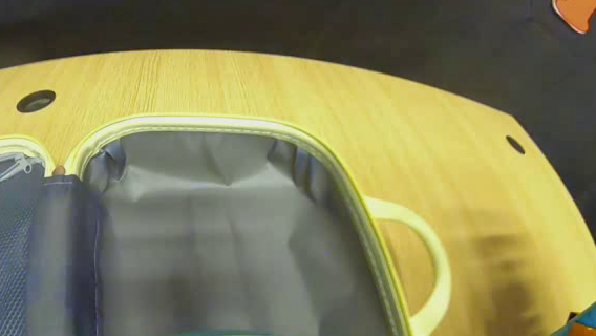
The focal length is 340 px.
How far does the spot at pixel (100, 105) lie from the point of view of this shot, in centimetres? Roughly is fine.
38cm
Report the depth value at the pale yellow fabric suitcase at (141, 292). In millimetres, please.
214mm
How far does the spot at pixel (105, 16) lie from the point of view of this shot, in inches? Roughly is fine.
15in
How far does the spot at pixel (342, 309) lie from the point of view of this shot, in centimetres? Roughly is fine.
24cm
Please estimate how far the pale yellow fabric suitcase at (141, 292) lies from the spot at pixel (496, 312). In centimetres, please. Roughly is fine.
38cm
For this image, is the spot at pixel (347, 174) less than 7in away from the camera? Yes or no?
no
